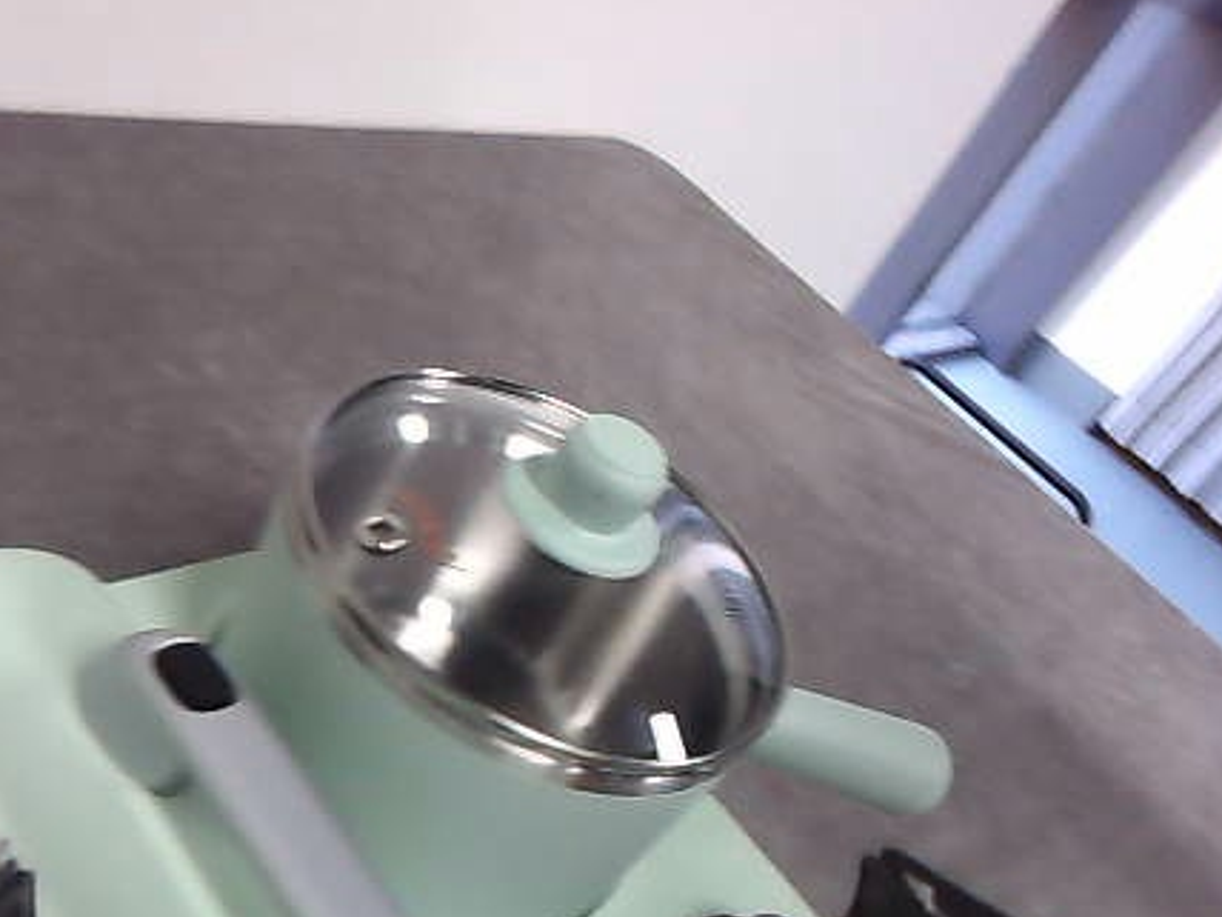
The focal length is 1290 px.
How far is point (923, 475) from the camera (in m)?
0.88
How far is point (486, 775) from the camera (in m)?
0.33
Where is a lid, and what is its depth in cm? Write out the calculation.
Pixel: (506, 549)
Edges: (321, 426), (765, 722)
Size in the image = √((765 − 321)² + (722 − 426)²) = 534 px
Actual size ≈ 15.0 cm
Depth = focal length × actual size / size in the image = 1290 × 15.0 / 534 = 36.2 cm
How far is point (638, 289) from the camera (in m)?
0.90
